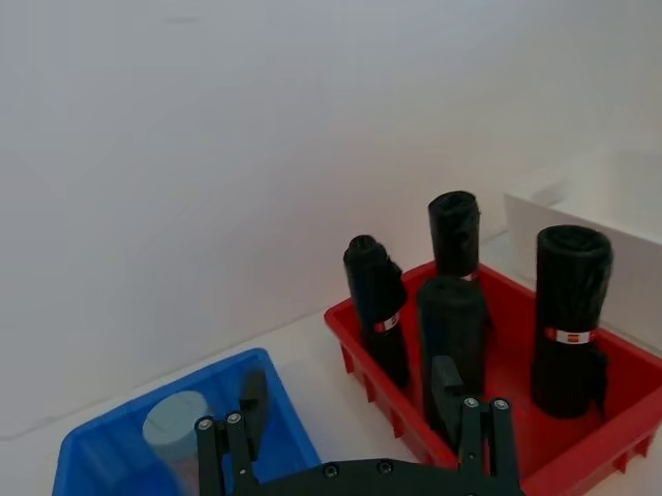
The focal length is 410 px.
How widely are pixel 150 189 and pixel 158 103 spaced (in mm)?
82

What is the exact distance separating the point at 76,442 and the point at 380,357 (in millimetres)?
257

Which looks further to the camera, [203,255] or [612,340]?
[203,255]

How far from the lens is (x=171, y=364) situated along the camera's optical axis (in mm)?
482

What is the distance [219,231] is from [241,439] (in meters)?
0.319

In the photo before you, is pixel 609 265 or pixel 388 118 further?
pixel 388 118

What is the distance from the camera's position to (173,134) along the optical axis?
391 mm

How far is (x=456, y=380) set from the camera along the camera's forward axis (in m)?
0.165

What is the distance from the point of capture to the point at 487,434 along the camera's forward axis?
15.0 cm

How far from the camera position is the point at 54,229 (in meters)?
0.377

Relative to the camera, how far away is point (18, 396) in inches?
16.55

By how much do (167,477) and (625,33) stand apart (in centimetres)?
78.0

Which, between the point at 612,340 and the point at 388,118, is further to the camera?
the point at 388,118

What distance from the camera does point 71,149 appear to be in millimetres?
360

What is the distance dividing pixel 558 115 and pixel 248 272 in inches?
19.05

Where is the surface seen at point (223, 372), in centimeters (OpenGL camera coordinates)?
(-9.9, -11.9, -37.0)

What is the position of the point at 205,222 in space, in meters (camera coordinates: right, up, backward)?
(-0.136, 0.020, -0.435)

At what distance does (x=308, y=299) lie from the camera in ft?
1.733

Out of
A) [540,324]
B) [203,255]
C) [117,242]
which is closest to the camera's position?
[540,324]

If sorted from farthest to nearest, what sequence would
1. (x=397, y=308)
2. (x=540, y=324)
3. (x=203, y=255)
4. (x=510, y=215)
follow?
(x=510, y=215)
(x=203, y=255)
(x=397, y=308)
(x=540, y=324)

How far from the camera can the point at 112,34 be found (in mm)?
344

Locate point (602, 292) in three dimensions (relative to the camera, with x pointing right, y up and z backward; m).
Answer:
(0.182, -0.034, -0.272)

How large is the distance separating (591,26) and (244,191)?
510 mm
